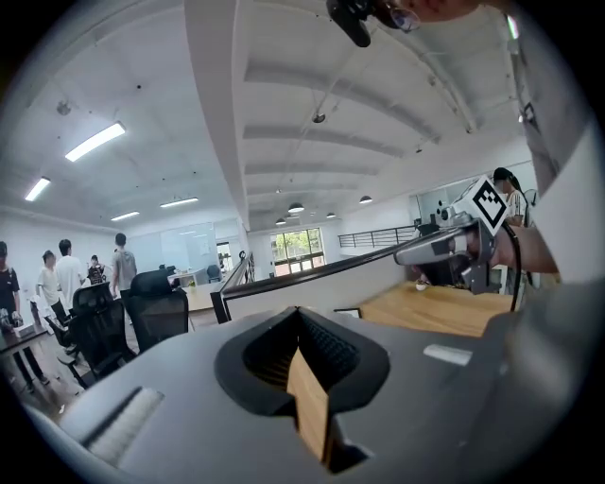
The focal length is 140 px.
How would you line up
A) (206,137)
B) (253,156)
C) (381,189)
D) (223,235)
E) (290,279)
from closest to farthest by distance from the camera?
1. (290,279)
2. (206,137)
3. (253,156)
4. (223,235)
5. (381,189)

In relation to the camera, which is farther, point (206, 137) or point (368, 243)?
point (368, 243)

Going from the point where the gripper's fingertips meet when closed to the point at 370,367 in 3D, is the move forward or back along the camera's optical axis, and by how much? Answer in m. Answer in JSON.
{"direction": "back", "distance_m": 0.066}

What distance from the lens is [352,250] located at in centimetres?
704.5

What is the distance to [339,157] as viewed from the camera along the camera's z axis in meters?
4.58

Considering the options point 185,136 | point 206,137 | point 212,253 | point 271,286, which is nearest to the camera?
point 271,286

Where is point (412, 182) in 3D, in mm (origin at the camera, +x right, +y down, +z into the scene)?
(4860, -2534, 5044)

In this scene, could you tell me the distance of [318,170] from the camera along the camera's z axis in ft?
16.23

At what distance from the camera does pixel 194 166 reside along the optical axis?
3.22 metres

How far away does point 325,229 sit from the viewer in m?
6.89

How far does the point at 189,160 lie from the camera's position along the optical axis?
289.3 centimetres

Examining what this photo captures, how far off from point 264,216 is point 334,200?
3.52 meters

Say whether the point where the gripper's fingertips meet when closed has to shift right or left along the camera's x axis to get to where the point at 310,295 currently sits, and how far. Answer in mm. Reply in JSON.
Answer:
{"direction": "right", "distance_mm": 44}

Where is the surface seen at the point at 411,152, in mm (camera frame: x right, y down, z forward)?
(4641, -3714, 4534)

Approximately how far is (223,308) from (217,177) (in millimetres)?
4838

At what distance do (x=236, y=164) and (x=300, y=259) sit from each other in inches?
218.66

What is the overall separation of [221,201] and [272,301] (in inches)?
216.53

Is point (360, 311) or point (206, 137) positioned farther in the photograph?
point (206, 137)

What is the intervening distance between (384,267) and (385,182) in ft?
21.87

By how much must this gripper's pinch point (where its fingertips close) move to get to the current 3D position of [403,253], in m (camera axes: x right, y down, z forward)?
(0.136, -0.035, 0.066)

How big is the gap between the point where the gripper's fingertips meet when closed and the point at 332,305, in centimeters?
77.7

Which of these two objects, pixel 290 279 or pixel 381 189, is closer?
pixel 290 279

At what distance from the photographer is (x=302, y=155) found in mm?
4126

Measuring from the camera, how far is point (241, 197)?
2505 millimetres

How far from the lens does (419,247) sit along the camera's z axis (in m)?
0.16

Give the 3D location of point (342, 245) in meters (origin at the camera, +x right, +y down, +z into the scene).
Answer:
(2.152, 0.229, 7.219)

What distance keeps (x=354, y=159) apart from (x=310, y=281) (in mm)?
5635
